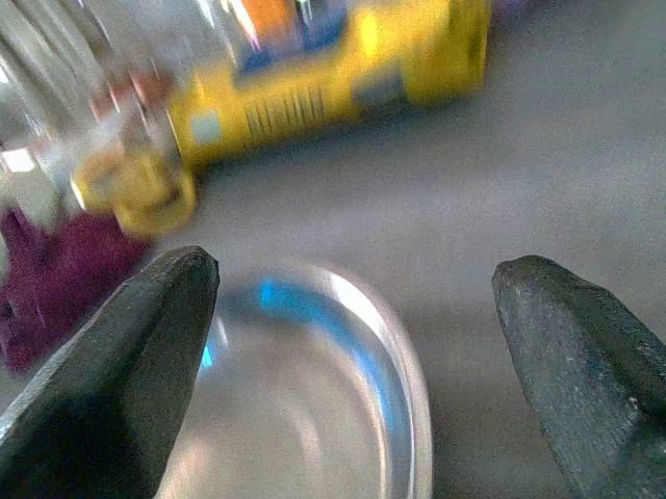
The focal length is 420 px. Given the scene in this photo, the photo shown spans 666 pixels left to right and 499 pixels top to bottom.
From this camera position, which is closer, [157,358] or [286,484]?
[157,358]

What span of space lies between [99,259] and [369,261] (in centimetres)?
18.6

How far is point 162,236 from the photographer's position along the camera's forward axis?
1.002 ft

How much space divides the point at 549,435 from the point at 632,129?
6.16 inches

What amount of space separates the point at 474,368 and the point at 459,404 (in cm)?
1.3

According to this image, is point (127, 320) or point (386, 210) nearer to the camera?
point (127, 320)

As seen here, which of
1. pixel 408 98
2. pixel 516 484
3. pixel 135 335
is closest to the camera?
pixel 135 335

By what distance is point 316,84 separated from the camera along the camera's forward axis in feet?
0.875

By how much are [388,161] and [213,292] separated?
0.168 m

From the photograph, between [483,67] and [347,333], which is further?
[483,67]

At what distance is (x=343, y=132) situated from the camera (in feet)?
0.955

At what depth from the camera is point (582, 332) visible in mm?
65

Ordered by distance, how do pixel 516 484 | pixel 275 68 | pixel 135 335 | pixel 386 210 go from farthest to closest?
pixel 275 68
pixel 386 210
pixel 516 484
pixel 135 335

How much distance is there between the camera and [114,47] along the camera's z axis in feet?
2.374

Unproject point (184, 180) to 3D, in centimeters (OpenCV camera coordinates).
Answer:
(-11.5, -5.0, 32.6)

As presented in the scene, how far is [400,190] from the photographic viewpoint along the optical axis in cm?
22.1

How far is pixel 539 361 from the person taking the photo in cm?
7.8

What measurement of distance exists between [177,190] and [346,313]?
21.4cm

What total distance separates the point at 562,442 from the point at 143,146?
0.339m

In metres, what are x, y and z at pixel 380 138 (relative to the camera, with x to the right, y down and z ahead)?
(0.029, -0.066, 0.263)

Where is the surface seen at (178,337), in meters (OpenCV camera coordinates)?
(-0.027, 0.016, 0.074)

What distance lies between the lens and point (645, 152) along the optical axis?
6.47 inches

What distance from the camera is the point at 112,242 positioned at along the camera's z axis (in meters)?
0.283
